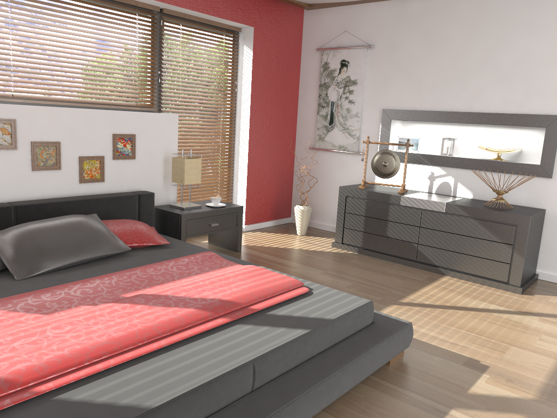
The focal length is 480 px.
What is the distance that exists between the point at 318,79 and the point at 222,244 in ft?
7.18

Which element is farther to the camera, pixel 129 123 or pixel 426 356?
pixel 129 123

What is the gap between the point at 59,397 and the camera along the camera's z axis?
4.95ft

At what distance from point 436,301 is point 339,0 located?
2.94m

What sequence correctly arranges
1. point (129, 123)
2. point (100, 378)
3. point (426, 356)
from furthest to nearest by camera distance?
point (129, 123) → point (426, 356) → point (100, 378)

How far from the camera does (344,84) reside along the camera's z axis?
513 centimetres

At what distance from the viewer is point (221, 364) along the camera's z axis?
176cm

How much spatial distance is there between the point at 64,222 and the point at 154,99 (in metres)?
1.78

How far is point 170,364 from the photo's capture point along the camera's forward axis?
1742 mm

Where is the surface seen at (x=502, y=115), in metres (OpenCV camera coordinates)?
(1.93, -0.81, 4.16)

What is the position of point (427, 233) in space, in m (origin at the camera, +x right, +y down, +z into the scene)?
(1.28, 0.21, 4.13)

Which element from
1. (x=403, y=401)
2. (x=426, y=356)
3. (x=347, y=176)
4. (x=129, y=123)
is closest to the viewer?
(x=403, y=401)

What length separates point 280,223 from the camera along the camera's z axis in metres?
5.65

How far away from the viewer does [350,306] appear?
2408 mm

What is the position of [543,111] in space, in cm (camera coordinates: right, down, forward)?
(218, -80, 397)

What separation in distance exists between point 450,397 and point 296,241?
282 centimetres

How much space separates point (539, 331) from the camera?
3.01 m

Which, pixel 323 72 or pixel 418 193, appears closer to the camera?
pixel 418 193

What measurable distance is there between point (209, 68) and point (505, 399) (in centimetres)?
379

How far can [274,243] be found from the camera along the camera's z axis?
15.7 feet

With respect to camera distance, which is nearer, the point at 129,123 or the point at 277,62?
the point at 129,123

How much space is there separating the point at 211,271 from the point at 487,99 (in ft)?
9.81

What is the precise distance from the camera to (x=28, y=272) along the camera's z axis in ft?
8.33
